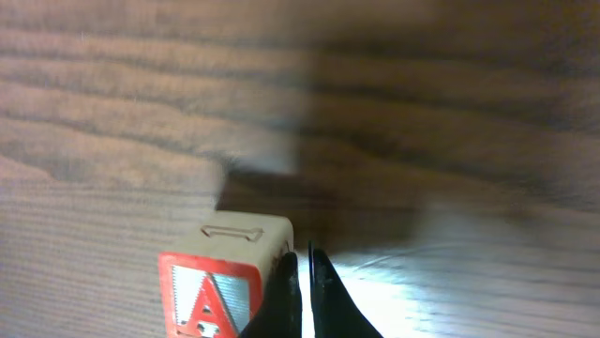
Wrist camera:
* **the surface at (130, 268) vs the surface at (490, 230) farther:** surface at (130, 268)
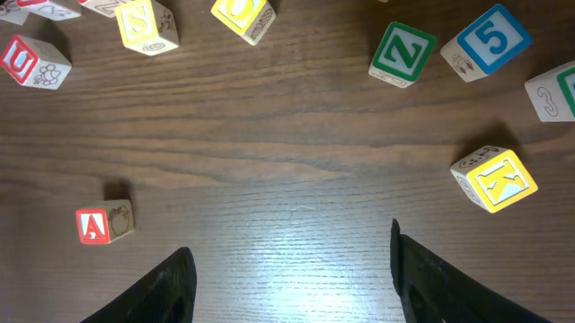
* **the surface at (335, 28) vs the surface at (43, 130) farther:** surface at (43, 130)
